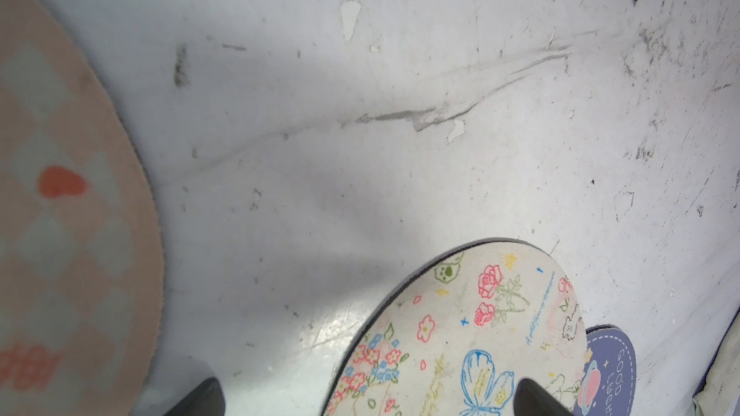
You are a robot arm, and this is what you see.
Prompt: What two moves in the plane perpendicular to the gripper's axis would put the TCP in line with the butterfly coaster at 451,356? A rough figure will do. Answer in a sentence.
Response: The sideways and vertical offset from the gripper's axis to the butterfly coaster at 451,356 is 4 cm right and 3 cm down.

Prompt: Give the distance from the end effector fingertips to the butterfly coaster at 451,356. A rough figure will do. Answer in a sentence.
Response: The fingertips are 6 cm from the butterfly coaster at 451,356.

